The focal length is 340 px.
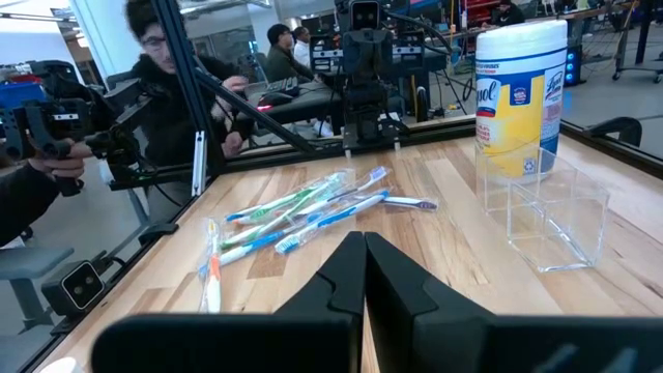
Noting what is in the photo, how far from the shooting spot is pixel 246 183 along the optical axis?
70.5 centimetres

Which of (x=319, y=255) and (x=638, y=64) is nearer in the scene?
(x=319, y=255)

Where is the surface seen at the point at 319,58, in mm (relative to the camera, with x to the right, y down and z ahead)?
(-19, -208, 541)

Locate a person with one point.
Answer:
(156, 94)

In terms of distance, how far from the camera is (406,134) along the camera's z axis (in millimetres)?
755

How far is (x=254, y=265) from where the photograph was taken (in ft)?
1.401

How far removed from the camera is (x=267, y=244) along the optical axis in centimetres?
46.8

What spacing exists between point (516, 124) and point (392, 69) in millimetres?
218

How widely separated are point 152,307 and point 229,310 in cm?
10.0

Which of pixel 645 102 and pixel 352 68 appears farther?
pixel 645 102

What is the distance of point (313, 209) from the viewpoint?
0.491 meters

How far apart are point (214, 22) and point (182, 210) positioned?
15.658 feet

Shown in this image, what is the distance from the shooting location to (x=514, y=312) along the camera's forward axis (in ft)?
0.957

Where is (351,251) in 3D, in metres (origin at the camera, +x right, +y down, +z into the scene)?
(0.005, 0.017, 0.089)

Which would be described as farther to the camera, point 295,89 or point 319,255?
point 295,89

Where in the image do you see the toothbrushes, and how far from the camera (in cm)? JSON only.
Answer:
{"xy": [312, 211], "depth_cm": 49.0}

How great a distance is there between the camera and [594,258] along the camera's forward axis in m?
0.329

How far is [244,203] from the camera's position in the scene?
0.608 metres

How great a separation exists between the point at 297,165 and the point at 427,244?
16.20 inches
